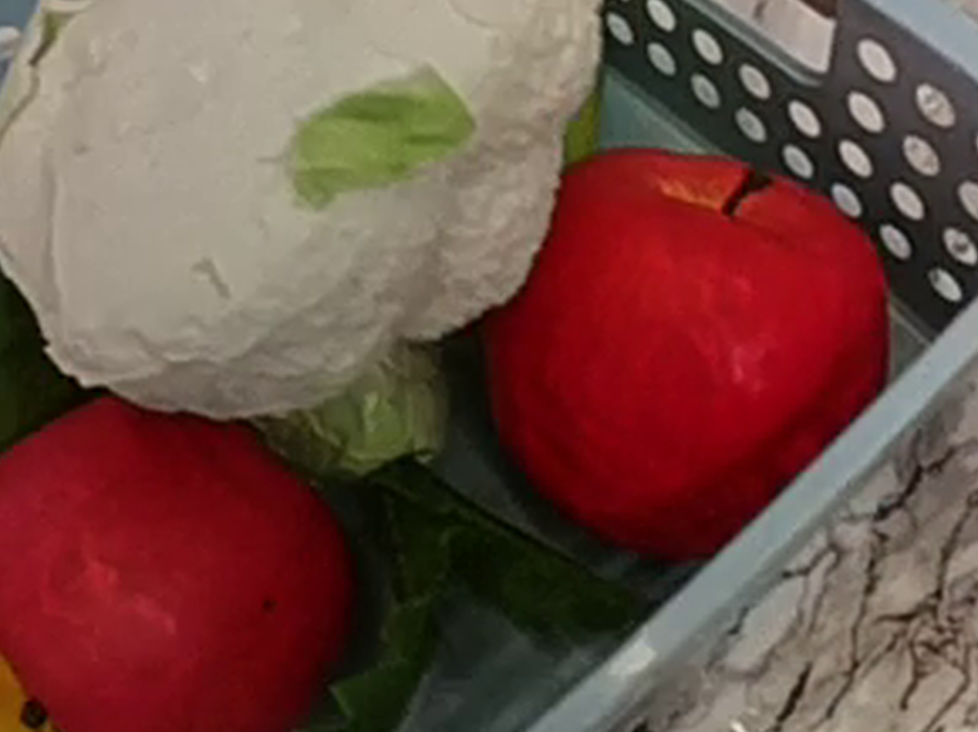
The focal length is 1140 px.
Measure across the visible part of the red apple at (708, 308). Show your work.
Physical size ≈ 7.1 cm
Opposite edges: (590, 530), (778, 179)
Size in pixels = √((778 − 590)² + (530 − 179)²) = 398 px
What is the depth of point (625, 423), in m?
0.182
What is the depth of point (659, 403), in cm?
18.1
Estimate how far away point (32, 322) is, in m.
0.226
